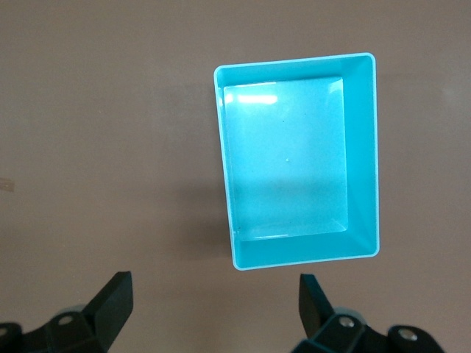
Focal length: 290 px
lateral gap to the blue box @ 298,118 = Right: 127 millimeters
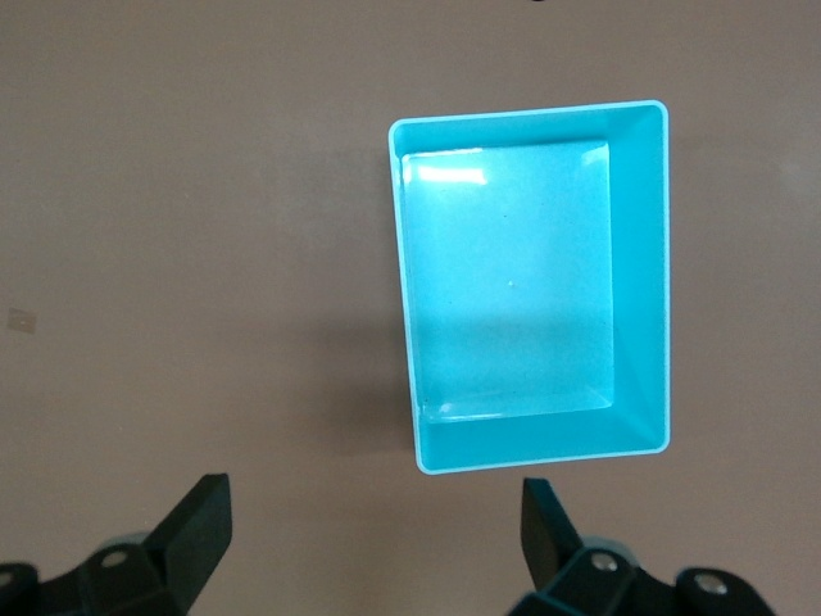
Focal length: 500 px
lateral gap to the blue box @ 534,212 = Right: 143 millimeters
